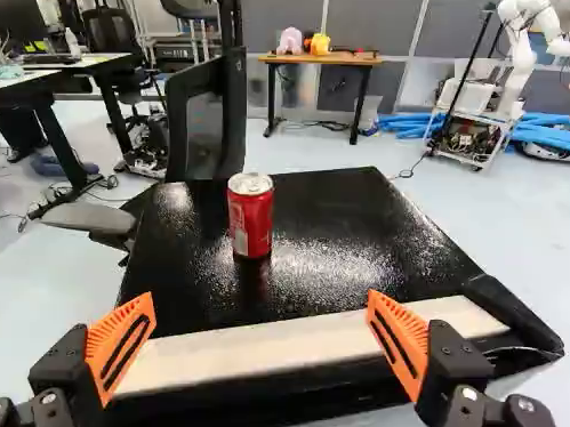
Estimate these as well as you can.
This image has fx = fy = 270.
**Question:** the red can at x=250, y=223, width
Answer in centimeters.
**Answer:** around 5.4 centimeters

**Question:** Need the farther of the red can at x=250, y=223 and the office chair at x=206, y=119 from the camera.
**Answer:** the office chair

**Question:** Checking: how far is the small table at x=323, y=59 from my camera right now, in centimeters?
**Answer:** around 225.6 centimeters

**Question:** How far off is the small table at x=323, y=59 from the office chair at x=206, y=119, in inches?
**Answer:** around 83.8 inches

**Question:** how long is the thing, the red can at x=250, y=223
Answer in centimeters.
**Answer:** around 11.2 centimeters

